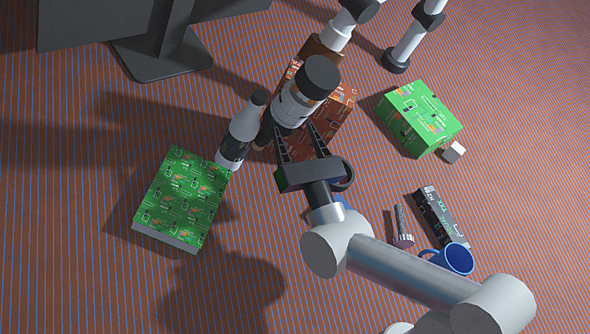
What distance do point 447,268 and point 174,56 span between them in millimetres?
805

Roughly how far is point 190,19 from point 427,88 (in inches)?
26.76

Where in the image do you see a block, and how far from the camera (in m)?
[453, 152], 1.527 m

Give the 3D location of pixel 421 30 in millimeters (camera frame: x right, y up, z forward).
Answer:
(350, 377, 1572)

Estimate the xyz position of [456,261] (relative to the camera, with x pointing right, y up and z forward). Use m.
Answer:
(0.371, -0.219, 1.309)

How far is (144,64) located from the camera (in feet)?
4.361

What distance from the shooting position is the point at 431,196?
55.04 inches

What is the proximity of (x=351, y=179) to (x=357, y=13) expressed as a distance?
383 millimetres

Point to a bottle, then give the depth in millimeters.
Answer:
[299, 98], 1064 millimeters

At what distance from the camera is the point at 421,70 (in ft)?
5.720

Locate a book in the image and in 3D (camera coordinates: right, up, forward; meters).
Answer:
[182,200], at (-0.225, -0.067, 1.134)

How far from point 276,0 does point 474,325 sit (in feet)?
3.664

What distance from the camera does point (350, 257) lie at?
1.029 meters

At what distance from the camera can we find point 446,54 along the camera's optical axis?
1.844 meters

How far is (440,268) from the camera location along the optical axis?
97.9 cm

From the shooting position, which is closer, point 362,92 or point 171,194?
point 171,194

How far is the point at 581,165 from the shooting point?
5.839 feet

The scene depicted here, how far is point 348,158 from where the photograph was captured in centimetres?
141.9

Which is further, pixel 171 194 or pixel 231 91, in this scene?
pixel 231 91

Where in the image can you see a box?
(438, 216)

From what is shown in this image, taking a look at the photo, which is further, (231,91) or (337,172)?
(231,91)
